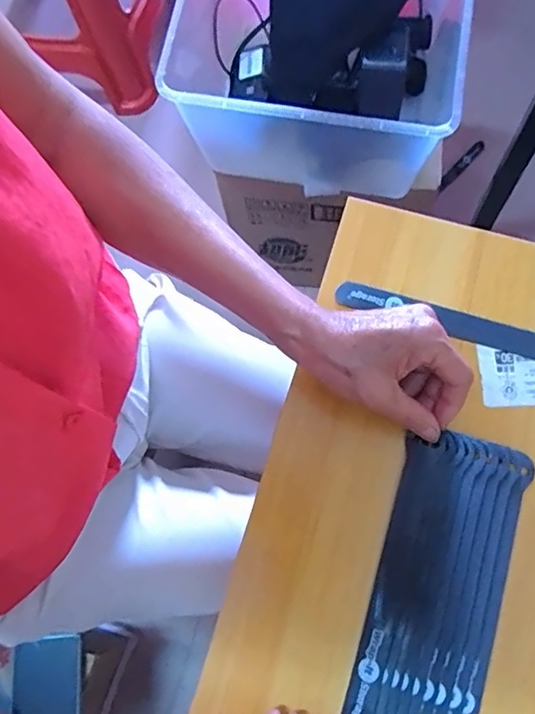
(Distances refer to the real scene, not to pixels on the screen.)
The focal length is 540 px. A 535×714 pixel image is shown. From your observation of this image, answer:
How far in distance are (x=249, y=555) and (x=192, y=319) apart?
0.23 m

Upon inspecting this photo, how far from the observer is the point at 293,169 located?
25.90 inches

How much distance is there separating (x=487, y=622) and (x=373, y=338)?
190mm

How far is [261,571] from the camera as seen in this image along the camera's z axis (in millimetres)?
341

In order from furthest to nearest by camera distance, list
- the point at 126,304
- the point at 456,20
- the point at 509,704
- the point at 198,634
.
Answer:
the point at 198,634, the point at 456,20, the point at 126,304, the point at 509,704

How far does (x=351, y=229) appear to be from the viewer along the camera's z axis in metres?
0.42

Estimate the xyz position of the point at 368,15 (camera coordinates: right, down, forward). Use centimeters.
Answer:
(10.7, -35.3, 58.8)

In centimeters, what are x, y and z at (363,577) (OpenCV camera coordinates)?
(6.2, 14.2, 33.4)

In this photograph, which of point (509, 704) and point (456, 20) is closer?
point (509, 704)

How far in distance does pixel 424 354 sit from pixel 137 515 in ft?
0.86

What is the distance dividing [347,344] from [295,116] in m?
0.32

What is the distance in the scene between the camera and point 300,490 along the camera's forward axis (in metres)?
0.35

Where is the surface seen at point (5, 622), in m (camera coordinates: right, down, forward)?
(-0.199, 0.203, 0.411)

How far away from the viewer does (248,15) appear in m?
0.74

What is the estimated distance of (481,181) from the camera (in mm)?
1080

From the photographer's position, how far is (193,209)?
35.0 centimetres

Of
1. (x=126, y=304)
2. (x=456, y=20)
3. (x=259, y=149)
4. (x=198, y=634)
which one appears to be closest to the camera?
(x=126, y=304)

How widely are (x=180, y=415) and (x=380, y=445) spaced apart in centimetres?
21.6

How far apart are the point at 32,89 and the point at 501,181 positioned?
99.8 centimetres

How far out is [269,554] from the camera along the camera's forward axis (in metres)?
0.34

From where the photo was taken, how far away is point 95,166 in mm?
340

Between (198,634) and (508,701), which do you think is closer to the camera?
(508,701)

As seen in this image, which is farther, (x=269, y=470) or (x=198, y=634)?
(x=198, y=634)
